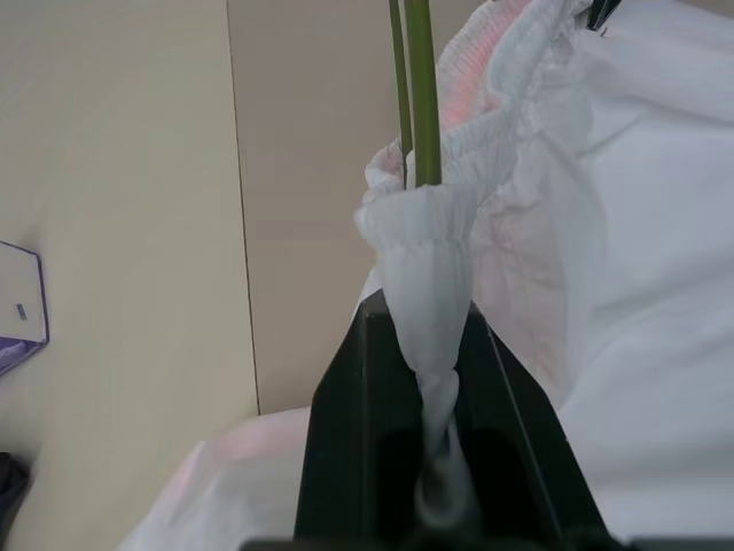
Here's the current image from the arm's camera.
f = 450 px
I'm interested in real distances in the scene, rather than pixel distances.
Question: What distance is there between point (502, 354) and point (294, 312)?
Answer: 0.213 m.

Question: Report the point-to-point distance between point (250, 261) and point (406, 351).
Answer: 0.246 m.

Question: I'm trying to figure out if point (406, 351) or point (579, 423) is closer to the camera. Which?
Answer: Point (406, 351).

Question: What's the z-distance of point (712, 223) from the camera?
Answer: 0.205 m.

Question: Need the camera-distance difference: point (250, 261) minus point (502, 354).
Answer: 0.229 m.

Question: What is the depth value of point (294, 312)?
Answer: 0.268 m.

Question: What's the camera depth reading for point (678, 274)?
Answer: 0.203 m.

